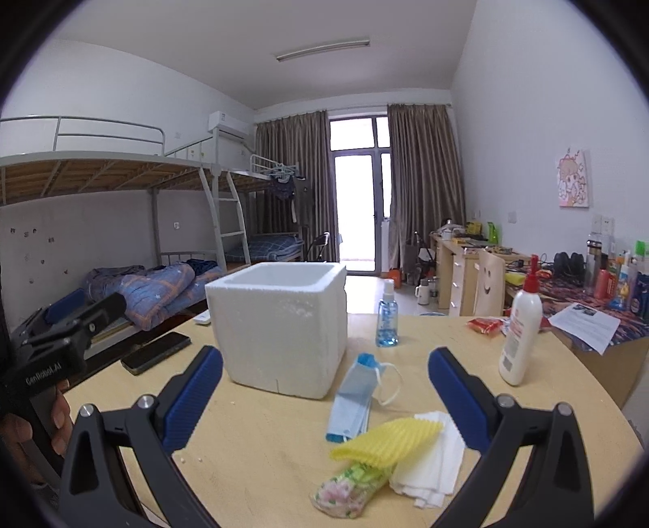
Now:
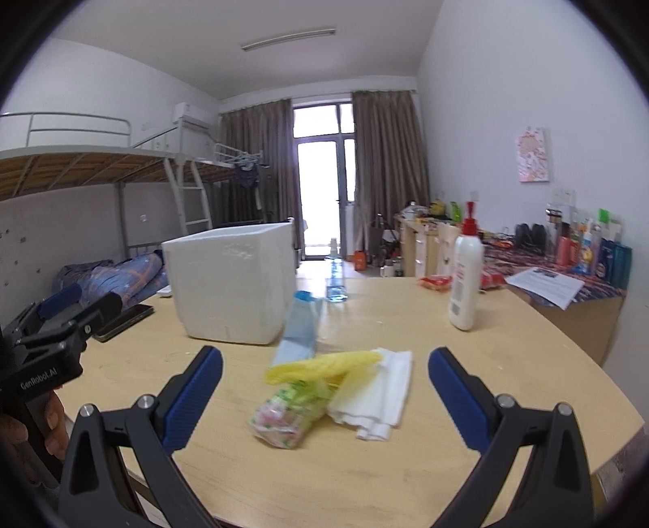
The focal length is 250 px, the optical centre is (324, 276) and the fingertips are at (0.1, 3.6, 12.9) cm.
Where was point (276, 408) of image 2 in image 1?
[342, 487]
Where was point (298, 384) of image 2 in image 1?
[366, 465]
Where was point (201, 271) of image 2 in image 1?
[252, 320]
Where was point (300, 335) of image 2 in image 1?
[356, 392]
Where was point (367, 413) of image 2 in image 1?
[426, 485]
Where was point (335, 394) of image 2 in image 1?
[396, 465]
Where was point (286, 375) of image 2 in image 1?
[355, 458]
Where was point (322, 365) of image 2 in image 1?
[395, 452]
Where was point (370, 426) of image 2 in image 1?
[427, 497]
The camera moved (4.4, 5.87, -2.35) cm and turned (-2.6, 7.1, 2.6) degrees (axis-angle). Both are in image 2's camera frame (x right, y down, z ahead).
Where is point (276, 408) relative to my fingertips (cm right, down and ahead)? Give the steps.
Same point in image 1: (342, 487)
Lens distortion: too large to triangulate
Depth: about 18.3 cm
Right of the camera: about -4.1 cm
Down from the camera: about 10.9 cm
Offset = (right, down, depth) - fingertips = (-4.1, 10.9, 18.3) - (0.1, 3.6, 12.9) = (-4.2, 7.3, 5.4) cm
Is that point where the fingertips would close? no
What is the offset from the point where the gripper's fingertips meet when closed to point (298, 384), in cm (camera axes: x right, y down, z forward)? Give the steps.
Same point in image 1: (366, 465)
Lens distortion: too large to triangulate
Depth: about 20.0 cm
Right of the camera: about -2.3 cm
Down from the camera: about 9.3 cm
Offset = (right, down, depth) - fingertips = (-2.3, 9.3, 20.0) - (0.1, 3.6, 12.9) = (-2.4, 5.7, 7.1) cm
Is that point where the fingertips would close? no
